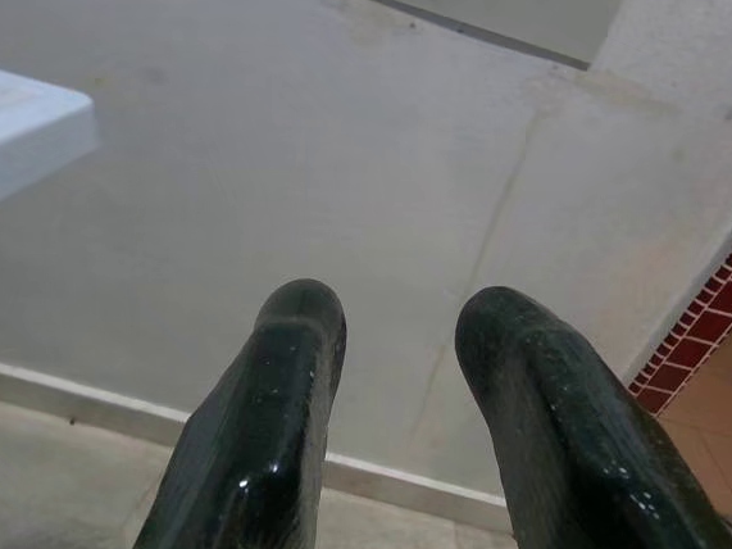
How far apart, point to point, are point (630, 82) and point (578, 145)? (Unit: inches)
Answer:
Roughly 3.4 in in a straight line.
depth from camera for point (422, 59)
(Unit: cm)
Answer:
It's 59.2 cm away.
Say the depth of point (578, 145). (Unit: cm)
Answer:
Point (578, 145) sits about 63.0 cm away.
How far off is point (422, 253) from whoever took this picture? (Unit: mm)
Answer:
About 734 mm from the camera.
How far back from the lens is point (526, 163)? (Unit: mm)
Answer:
I'd estimate 648 mm.
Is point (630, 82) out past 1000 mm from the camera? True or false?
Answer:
false
